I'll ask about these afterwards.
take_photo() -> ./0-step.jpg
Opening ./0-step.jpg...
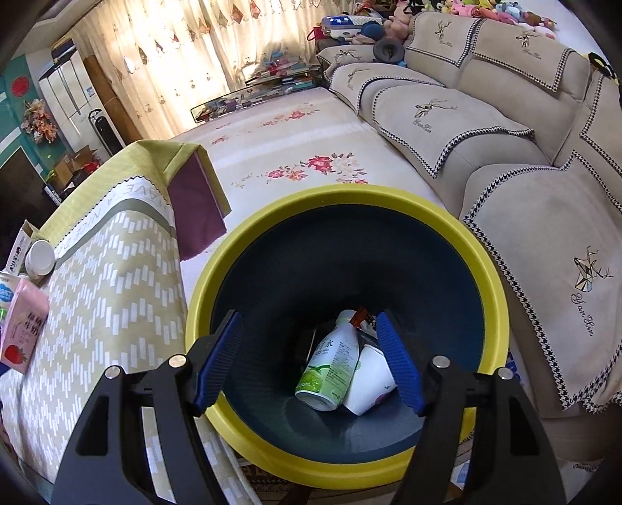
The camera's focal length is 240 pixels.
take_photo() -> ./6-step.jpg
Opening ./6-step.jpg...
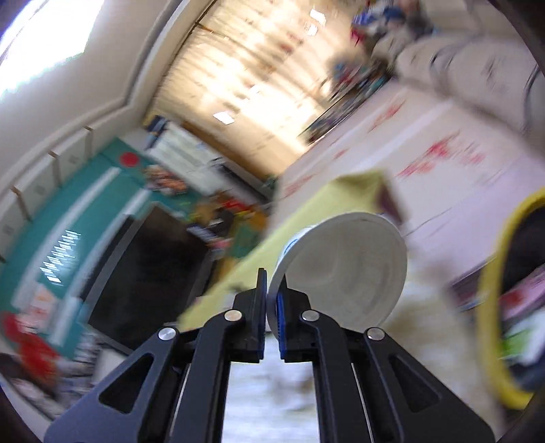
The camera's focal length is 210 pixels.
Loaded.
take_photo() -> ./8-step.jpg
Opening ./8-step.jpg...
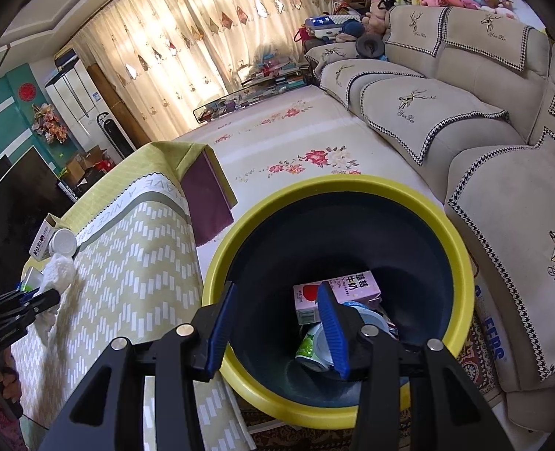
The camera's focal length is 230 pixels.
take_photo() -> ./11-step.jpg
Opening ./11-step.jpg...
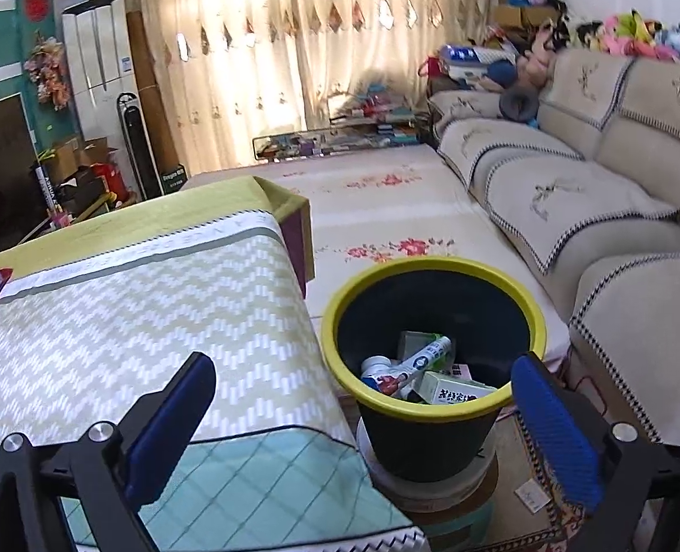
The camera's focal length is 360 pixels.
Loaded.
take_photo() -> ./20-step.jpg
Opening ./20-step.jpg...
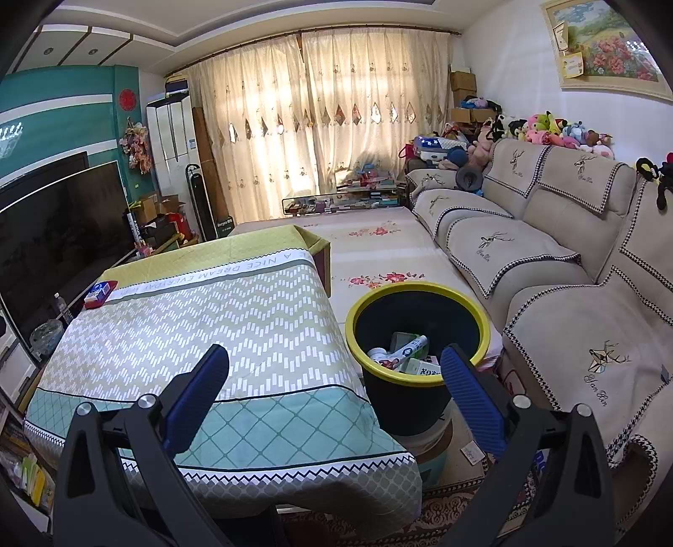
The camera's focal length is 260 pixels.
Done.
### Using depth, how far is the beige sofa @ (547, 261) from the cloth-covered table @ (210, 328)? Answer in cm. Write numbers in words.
One hundred eighteen centimetres

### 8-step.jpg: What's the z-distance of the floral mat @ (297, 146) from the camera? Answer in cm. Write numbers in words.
One hundred twenty-two centimetres

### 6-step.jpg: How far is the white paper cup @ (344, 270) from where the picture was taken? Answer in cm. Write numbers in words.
Fourteen centimetres

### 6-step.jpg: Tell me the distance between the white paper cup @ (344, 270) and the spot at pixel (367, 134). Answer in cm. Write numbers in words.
One hundred fifty-nine centimetres

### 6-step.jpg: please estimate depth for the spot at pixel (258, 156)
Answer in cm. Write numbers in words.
Two hundred eighty-one centimetres

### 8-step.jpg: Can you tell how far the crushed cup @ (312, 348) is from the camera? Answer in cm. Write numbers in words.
Twenty-six centimetres

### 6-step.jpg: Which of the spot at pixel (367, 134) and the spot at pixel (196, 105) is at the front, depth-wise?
The spot at pixel (367, 134)

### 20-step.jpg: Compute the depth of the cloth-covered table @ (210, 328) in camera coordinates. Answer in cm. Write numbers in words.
Thirty-five centimetres

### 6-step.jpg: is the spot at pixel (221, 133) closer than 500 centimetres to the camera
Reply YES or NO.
YES

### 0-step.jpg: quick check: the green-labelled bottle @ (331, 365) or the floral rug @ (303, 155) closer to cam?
The green-labelled bottle

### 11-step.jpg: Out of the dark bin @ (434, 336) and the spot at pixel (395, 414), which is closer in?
The spot at pixel (395, 414)

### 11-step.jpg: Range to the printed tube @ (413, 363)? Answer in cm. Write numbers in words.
Forty-one centimetres

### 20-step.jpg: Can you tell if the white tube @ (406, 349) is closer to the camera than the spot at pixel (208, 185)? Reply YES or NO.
YES

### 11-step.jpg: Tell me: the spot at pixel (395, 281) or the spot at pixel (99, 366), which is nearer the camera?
The spot at pixel (99, 366)

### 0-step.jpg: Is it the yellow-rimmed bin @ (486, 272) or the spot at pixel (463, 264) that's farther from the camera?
The spot at pixel (463, 264)

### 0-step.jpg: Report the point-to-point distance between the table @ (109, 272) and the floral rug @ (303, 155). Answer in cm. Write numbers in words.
One hundred eleven centimetres

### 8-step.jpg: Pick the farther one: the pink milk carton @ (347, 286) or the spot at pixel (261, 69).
The spot at pixel (261, 69)

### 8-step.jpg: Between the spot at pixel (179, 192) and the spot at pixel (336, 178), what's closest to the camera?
The spot at pixel (336, 178)

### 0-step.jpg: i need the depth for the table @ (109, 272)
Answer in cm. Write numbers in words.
Fifteen centimetres

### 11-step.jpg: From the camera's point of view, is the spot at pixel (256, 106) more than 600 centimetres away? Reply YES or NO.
NO

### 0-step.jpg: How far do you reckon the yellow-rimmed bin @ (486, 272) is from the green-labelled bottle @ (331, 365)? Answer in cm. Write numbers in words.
Twenty-one centimetres

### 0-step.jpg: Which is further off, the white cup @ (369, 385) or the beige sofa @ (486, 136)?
The beige sofa

